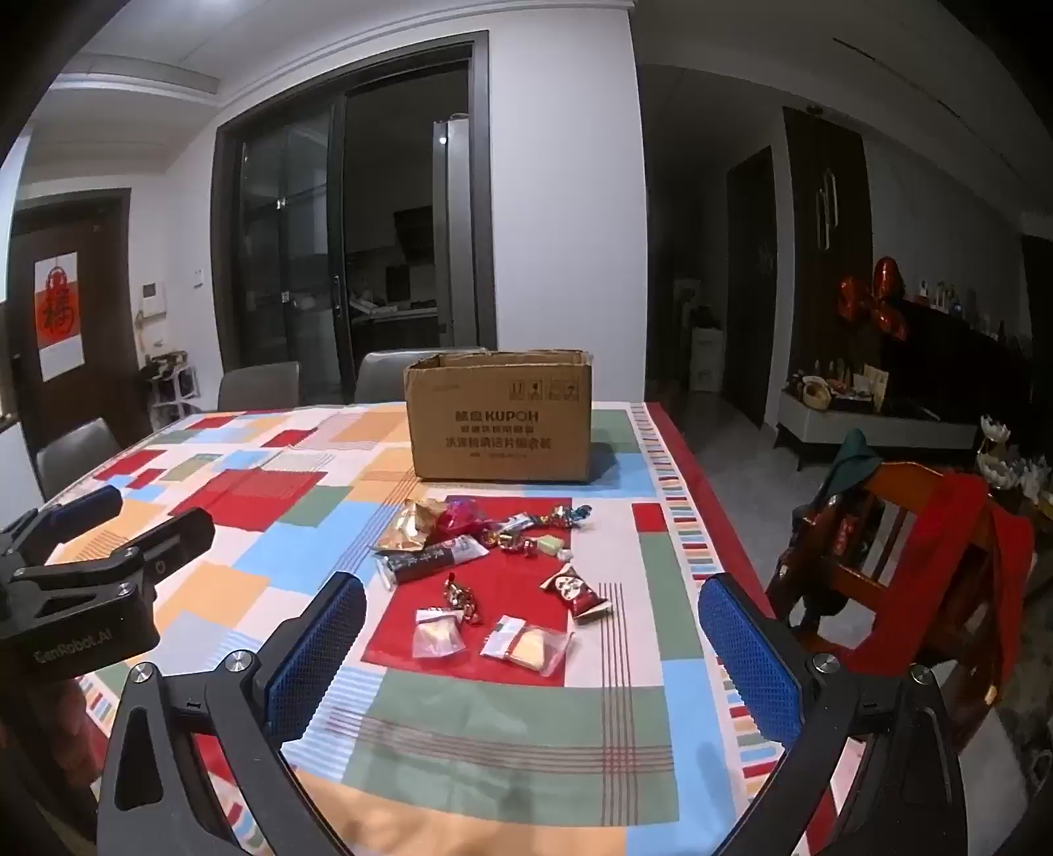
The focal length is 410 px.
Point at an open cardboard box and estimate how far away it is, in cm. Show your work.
Position in the image: (499, 421)
Edges: (407, 417), (591, 415)
Apparent span = √((591 − 407)² + (417 − 415)²) = 184 px
True span ≈ 23.2 cm
Depth = focal length × true span ÷ apparent span = 410 × 23.2 ÷ 184 = 51.7 cm
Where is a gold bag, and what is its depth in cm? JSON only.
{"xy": [412, 527], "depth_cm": 38.9}
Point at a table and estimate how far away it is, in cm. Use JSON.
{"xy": [258, 500], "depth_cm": 49.7}
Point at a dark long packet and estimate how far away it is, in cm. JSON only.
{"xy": [428, 560], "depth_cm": 36.7}
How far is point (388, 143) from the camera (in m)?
2.70
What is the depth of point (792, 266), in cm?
197.6
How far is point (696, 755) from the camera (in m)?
0.19
